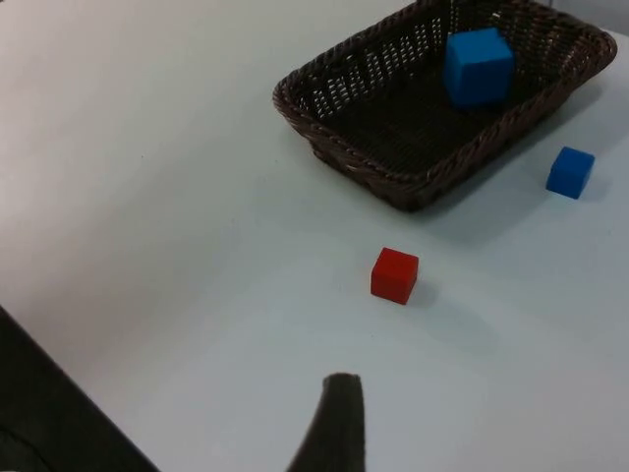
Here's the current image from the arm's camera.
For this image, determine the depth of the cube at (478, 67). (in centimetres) About 56.2 centimetres.
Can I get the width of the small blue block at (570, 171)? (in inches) About 1.2 inches.
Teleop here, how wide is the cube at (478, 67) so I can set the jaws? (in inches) About 2.6 inches.
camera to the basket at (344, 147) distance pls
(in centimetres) About 50.2 centimetres.
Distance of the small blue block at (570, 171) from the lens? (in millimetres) About 514 millimetres.
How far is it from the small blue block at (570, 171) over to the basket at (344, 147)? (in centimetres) About 19.4 centimetres.
